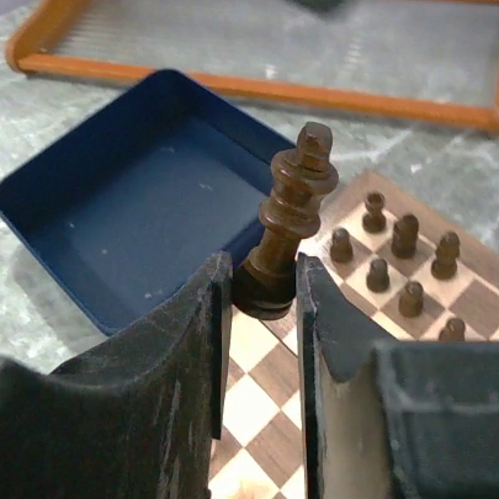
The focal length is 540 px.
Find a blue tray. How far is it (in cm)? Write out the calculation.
Location: (134, 197)
Edges: (49, 271), (257, 122)
Span in the image = sqrt((257 - 49)^2 + (271 - 122)^2) = 256 px
Actual span ≈ 20.3 cm
Depth = focal length * actual span / span in the image = 540 * 20.3 / 256 = 42.8 cm
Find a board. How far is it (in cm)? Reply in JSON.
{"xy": [494, 296], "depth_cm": 34.2}
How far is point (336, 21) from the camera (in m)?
0.566
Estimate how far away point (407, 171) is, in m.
0.440
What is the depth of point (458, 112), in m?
0.437
